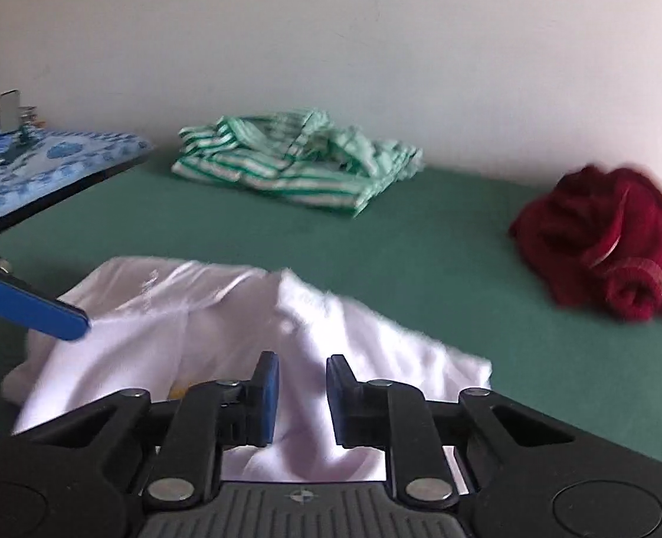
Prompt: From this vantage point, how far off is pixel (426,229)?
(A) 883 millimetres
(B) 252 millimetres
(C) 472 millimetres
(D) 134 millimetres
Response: C

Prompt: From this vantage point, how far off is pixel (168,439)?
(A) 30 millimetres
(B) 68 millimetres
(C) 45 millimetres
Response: B

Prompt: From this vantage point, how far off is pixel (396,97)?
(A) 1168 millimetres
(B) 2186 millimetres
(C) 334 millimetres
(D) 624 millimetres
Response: D

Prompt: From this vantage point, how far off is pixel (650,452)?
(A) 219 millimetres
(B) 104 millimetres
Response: A

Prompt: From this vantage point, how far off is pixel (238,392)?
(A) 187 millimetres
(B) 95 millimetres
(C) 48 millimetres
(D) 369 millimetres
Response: B

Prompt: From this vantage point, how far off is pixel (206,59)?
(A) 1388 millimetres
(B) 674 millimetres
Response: B

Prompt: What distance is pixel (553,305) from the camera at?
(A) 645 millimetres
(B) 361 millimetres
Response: B

